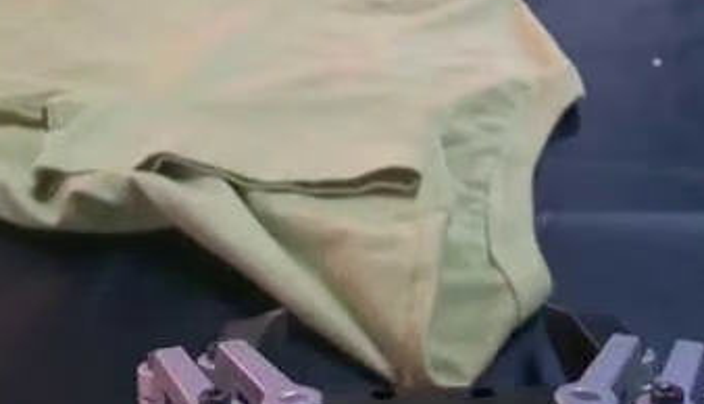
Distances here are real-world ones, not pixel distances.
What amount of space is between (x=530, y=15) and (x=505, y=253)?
20.7 centimetres

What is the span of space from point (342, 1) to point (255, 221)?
0.225m

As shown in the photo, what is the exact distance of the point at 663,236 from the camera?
11.03 inches

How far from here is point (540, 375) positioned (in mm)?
248

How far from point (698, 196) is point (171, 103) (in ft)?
0.862

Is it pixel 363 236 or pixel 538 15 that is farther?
pixel 538 15

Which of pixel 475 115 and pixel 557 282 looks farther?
pixel 475 115

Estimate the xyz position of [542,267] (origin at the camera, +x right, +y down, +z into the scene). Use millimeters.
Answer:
(73, 25, 261)

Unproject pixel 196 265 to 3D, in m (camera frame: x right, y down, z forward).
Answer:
(-0.062, 0.025, 0.279)

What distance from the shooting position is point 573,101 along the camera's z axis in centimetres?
35.5

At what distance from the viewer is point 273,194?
0.292 m

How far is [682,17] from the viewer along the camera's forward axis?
1.388 feet

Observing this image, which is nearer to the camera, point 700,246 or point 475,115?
point 700,246

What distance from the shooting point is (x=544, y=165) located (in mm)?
320

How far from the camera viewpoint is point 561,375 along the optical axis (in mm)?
252

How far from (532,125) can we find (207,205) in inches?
6.43

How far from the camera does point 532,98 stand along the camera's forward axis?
35.3 cm

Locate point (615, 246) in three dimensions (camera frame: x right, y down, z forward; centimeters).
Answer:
(10.8, 1.8, 27.8)

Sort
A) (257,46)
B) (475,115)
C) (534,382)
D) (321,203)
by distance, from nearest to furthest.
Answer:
(534,382) → (321,203) → (475,115) → (257,46)

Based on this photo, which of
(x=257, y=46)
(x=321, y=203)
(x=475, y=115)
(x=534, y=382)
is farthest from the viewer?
(x=257, y=46)

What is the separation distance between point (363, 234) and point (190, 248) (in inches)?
2.89

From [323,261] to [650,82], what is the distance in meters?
0.223

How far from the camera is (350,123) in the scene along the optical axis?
337mm
